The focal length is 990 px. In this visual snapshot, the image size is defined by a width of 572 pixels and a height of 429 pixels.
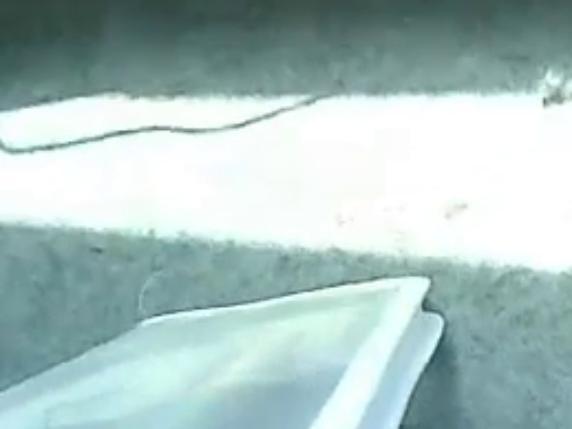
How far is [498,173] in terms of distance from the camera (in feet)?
1.295

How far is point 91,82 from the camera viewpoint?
49.8 cm

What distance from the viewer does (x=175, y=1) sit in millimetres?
498

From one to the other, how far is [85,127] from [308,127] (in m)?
0.112

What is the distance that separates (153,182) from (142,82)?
2.08 inches

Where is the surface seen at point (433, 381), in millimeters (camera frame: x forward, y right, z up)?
(369, 55, -63)

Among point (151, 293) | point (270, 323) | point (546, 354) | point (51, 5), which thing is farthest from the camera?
point (51, 5)

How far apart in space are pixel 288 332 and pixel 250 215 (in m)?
0.064

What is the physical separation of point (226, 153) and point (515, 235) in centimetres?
13.8

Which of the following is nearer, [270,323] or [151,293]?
[270,323]

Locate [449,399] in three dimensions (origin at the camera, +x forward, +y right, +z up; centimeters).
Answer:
(36.4, 6.0, -6.9)

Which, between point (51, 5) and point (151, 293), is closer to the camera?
point (151, 293)

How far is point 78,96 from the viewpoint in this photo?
498 millimetres

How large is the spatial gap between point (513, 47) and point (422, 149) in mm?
57

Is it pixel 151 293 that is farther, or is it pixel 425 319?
pixel 151 293

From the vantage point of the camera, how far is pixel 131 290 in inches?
17.40

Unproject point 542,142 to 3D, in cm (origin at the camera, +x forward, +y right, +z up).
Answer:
(39.2, 10.2, 2.9)

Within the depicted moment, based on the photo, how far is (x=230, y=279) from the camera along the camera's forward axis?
0.424 metres

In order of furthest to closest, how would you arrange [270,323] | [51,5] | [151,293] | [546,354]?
[51,5]
[151,293]
[270,323]
[546,354]

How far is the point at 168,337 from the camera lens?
16.36 inches

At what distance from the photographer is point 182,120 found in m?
0.468

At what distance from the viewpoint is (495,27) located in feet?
1.386

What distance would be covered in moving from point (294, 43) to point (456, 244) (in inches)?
5.04
